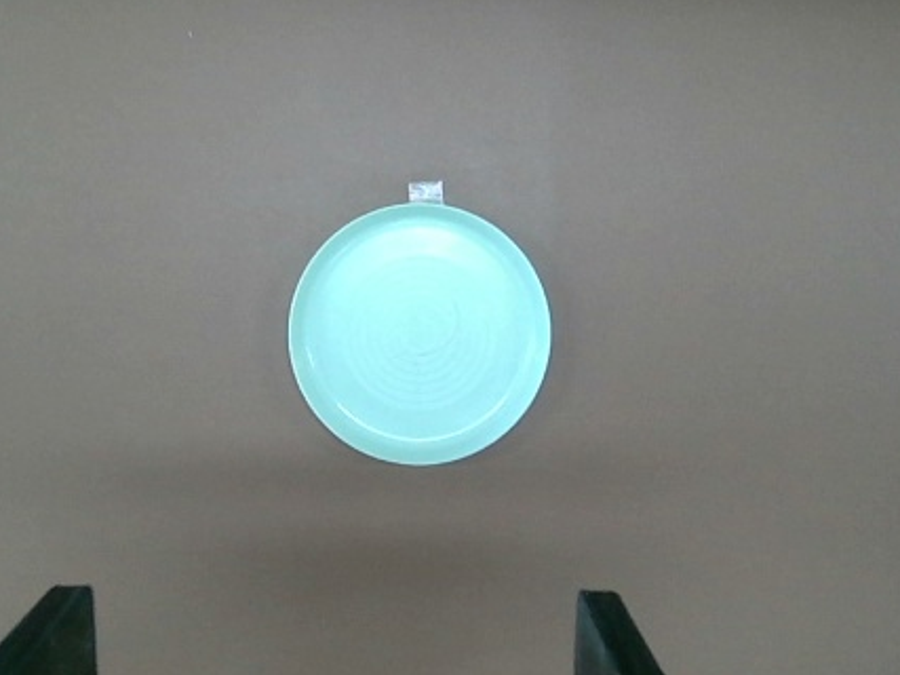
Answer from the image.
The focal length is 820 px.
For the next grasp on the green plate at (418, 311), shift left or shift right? The green plate? right.
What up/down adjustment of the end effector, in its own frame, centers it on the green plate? A correction of 0.017 meters up.
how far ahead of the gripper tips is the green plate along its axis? Approximately 0.428 meters.
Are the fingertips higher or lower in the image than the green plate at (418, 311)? The fingertips are lower in the image.
